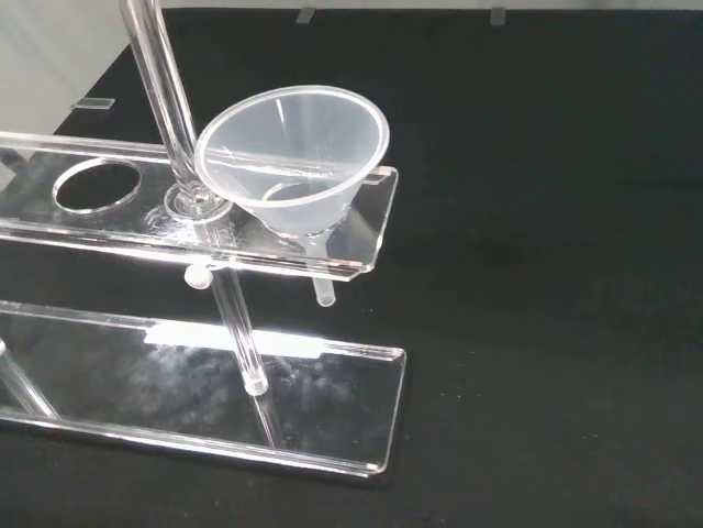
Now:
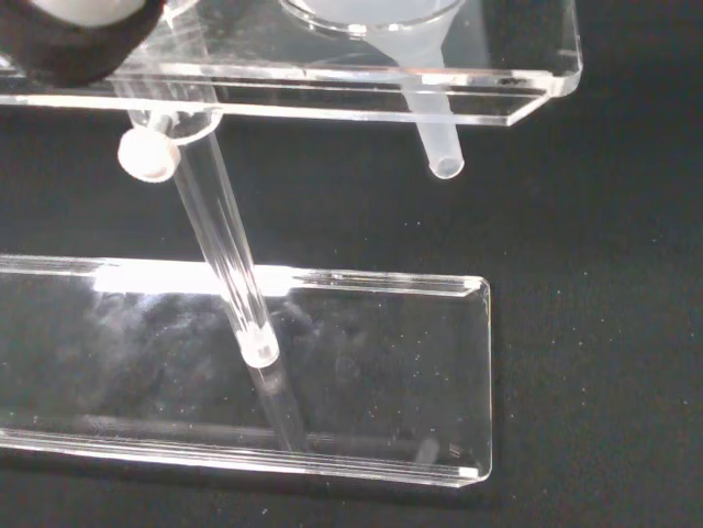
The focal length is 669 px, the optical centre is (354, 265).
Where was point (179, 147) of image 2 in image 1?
[213, 272]
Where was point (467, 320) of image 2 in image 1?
[389, 375]
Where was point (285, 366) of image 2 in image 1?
[271, 396]
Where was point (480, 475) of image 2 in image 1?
[378, 469]
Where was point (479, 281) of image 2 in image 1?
[401, 351]
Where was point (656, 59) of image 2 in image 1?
[552, 205]
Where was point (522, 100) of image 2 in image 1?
[352, 272]
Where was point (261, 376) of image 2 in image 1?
[255, 401]
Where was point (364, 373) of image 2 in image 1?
[319, 404]
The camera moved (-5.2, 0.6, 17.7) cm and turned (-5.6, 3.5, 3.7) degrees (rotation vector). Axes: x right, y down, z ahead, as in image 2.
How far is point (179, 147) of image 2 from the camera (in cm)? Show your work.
In image 1: (213, 272)
Lens distortion: small
Without the rotation = (213, 272) rotated by (5.6, -3.5, -3.7) degrees = (168, 217)
Shift in y = 217 - 147 = 70 px
Pixels from centre = 217 - 265 = -48 px
Depth = (focal length · move down - pixels from centre · move ahead) / shift = (669 · 0.6 - (-48) · 17.7) / 70 = (401.4 - (-849.6)) / 70 = 1251 / 70 = 17.9 cm
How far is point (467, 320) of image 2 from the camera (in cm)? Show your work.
In image 1: (389, 375)
Lens distortion: small
Without the rotation = (389, 375) rotated by (5.6, -3.5, -3.7) degrees = (353, 307)
Shift in x = 353 - 467 = -114 px
Pixels from centre = 353 - 354 = -1 px
Depth = (focal length · move right - pixels from centre · move ahead) / shift = (669 · (-5.2) - (-1) · 17.7) / (-114) = (-3478.8 - (-17.7)) / (-114) = -3461.1 / (-114) = 30.4 cm
